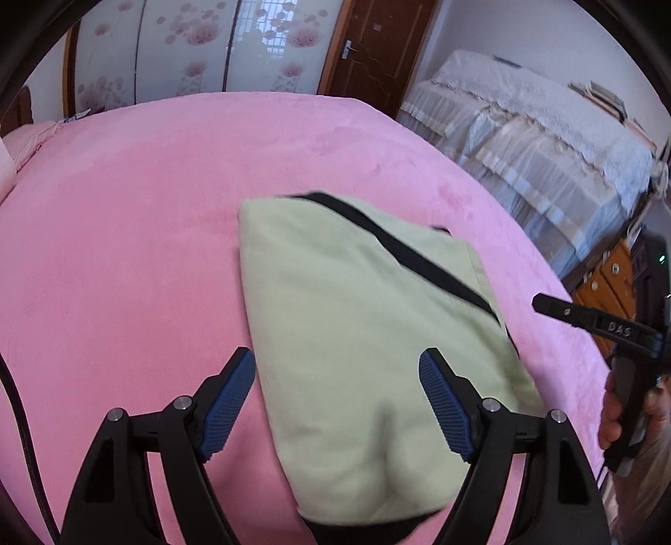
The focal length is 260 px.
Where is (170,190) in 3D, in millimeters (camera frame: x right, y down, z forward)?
(-300, -172, 384)

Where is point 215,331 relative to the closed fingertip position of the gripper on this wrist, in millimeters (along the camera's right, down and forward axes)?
(-120, 14, 109)

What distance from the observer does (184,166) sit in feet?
1.46

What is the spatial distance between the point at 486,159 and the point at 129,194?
1318mm

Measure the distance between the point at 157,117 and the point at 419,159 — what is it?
3.230 ft

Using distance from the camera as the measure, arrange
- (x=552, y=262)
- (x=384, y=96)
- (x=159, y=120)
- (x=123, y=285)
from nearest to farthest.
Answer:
(x=123, y=285) < (x=159, y=120) < (x=552, y=262) < (x=384, y=96)

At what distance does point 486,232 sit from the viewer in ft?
1.59

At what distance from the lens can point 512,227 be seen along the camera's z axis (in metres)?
0.56

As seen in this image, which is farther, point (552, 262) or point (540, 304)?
point (552, 262)

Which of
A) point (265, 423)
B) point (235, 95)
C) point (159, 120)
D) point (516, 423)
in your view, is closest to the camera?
point (516, 423)

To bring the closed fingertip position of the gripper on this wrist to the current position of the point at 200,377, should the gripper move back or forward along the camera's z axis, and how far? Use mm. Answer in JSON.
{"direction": "forward", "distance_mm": 76}

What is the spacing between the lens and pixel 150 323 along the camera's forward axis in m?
0.22

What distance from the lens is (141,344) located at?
20.6cm

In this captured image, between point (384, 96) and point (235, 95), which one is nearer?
point (235, 95)

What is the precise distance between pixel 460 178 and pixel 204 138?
0.73 metres

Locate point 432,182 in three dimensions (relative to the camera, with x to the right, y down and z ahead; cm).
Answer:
(24.9, -25.4, 58.2)

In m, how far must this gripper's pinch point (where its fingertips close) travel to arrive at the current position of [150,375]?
0.20

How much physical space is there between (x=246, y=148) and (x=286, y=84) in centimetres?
142.8

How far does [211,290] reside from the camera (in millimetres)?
266

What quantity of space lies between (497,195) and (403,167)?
2.243ft

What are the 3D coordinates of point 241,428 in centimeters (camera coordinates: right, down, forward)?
(-7.6, 12.0, 17.9)

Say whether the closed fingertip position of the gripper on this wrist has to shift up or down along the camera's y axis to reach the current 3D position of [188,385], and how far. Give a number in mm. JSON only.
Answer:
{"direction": "down", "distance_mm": 60}

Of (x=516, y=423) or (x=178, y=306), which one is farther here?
(x=178, y=306)

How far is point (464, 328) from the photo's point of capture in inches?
10.03

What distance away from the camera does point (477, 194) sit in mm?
614

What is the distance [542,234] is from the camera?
81.4 cm

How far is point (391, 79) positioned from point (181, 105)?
223.4cm
